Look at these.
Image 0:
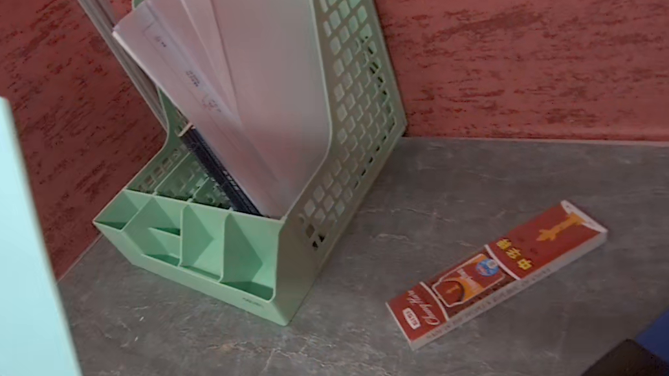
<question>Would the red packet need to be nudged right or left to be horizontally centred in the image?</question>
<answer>left</answer>
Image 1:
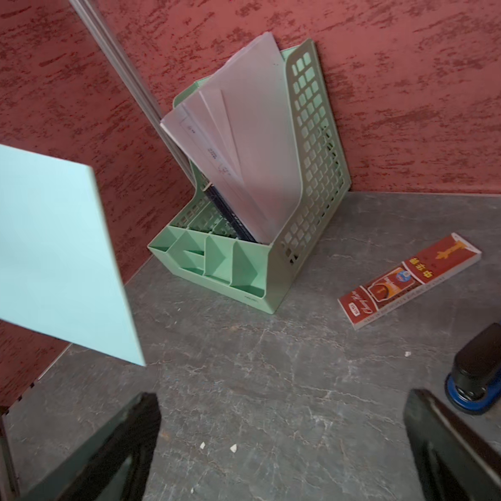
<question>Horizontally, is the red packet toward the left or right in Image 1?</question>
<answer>right</answer>
